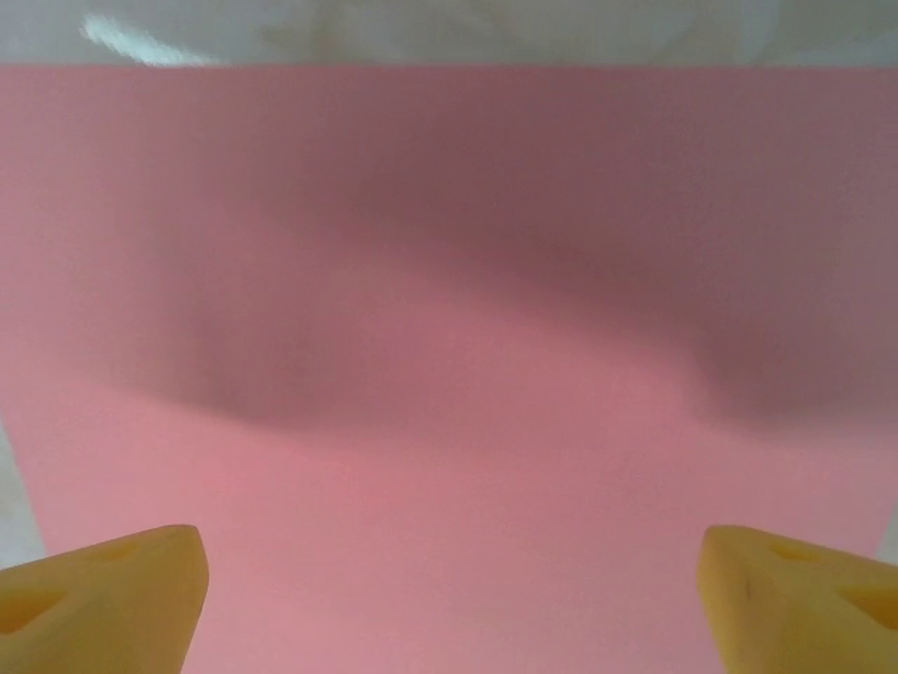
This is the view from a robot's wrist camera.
Fingertips to the sheet at (x=449, y=365), what's the distance? (in centimetres) 3 cm
